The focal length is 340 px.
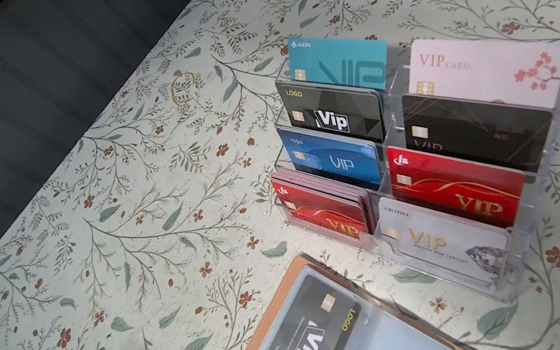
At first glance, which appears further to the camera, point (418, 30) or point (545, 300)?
point (418, 30)

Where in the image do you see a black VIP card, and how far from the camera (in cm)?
(307, 348), 25.3 cm

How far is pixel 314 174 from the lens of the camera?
0.300 metres

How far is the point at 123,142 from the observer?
0.527 m

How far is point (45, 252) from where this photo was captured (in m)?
0.489

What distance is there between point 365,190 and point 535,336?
5.64 inches

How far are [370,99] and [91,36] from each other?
557 mm

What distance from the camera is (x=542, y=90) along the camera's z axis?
168 mm

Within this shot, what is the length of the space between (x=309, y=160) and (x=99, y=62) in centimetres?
49.9

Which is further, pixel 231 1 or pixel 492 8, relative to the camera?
pixel 231 1

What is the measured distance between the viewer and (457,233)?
0.673 feet

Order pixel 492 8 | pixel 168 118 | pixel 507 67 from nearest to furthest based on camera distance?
1. pixel 507 67
2. pixel 492 8
3. pixel 168 118

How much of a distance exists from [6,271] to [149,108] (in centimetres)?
27.3

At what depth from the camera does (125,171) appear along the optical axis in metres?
0.492

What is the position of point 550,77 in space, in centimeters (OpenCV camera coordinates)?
(14.8, -5.1, 16.4)

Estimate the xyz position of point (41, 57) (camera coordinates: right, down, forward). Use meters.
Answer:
(-0.351, -0.166, 0.580)

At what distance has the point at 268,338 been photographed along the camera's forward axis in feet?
0.901

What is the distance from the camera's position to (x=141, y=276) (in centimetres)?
38.9

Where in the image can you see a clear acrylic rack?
[523,253]
